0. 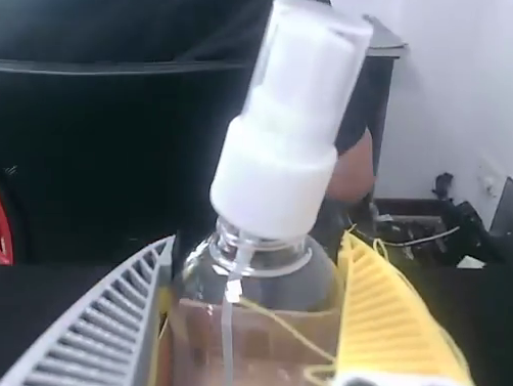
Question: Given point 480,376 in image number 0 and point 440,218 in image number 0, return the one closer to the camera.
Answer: Point 480,376 in image number 0

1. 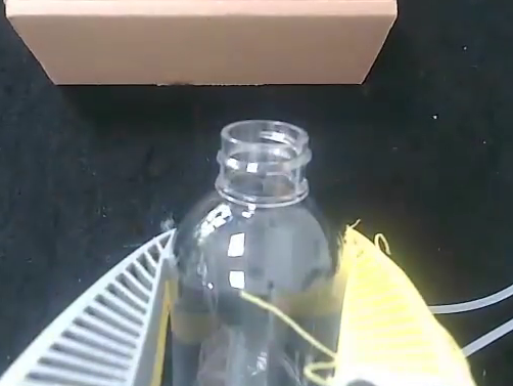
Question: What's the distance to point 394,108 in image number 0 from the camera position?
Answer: 1.72 metres

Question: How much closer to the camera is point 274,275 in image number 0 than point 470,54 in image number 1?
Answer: 0.15 metres

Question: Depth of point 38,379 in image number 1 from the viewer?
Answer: 0.08 metres

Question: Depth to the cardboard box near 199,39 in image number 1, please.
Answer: 0.20 metres

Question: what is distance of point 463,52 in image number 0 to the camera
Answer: 1.58 metres

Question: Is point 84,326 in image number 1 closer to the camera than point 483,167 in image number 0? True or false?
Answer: True

